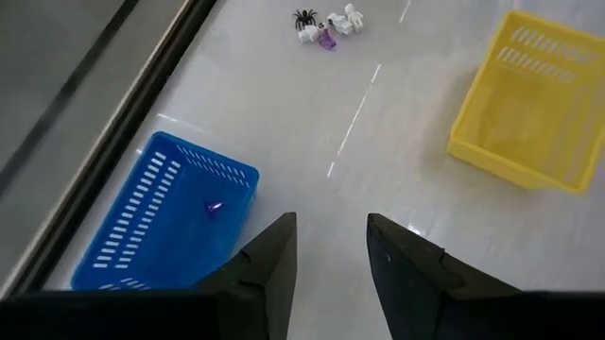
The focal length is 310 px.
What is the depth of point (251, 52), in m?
0.369
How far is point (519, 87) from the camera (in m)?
0.326
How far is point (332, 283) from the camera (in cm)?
29.2
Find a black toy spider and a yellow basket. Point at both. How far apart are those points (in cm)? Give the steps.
Black toy spider: at (305, 19), depth ≈ 37.1 cm
Yellow basket: at (530, 122), depth ≈ 31.5 cm
Offset in the image plane ≈ 27.0 cm
Depth offset = 37.1 - 31.5 = 5.6 cm
Straight-line distance = sqrt(offset in the image plane^2 + depth offset^2) = sqrt(27.0^2 + 5.6^2) = 27.6 cm
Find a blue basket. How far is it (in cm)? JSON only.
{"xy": [164, 241], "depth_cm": 31.4}
